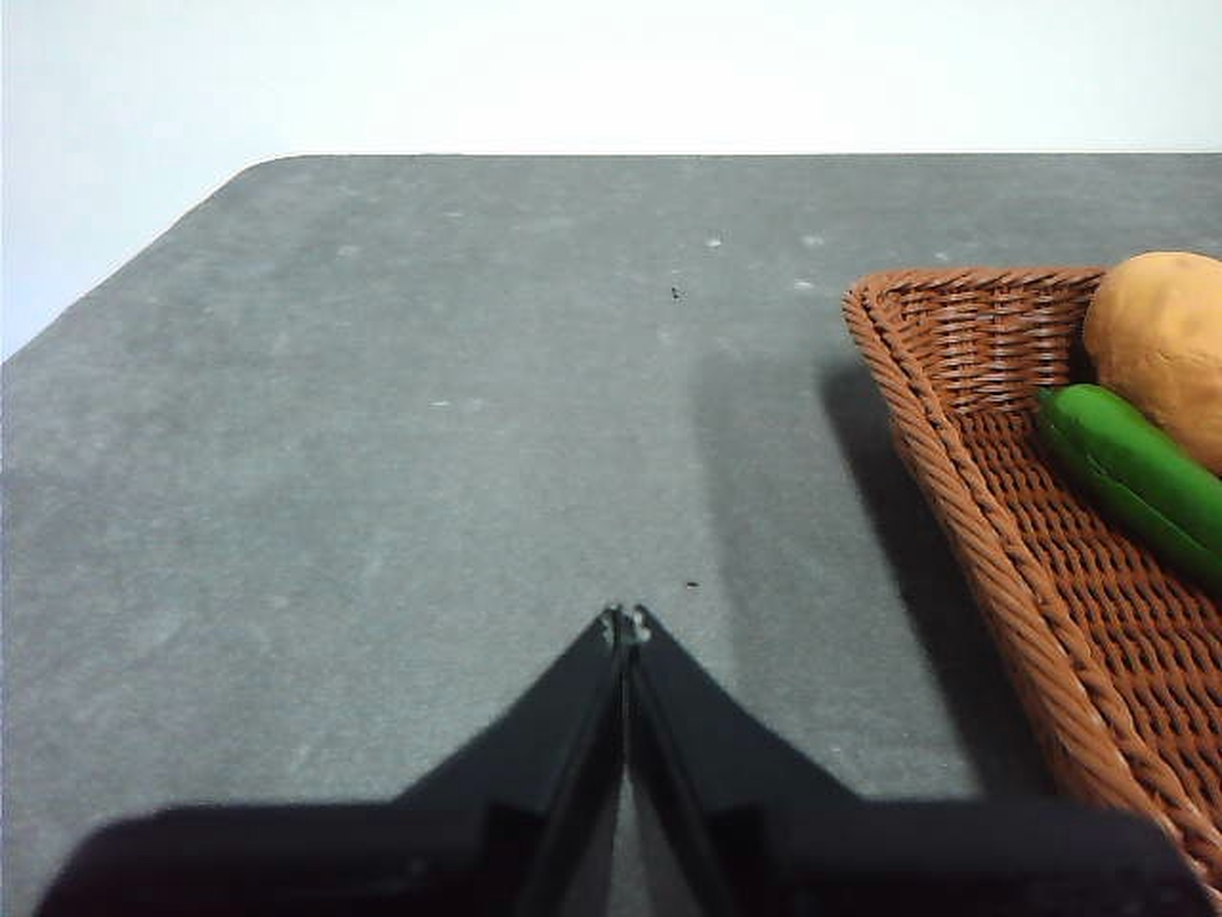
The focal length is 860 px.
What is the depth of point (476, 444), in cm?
37.3
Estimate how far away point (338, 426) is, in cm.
38.5
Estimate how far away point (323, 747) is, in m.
0.247
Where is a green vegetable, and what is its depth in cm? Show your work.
Position in the image: (1138, 474)
Opposite edges: (1107, 521), (1173, 442)
Apparent size = √((1173 − 1107)² + (521 − 442)²) = 103 px
Actual size ≈ 3.5 cm
Distance from the camera = focal length × actual size / apparent size = 860 × 3.5 / 103 = 29.2 cm
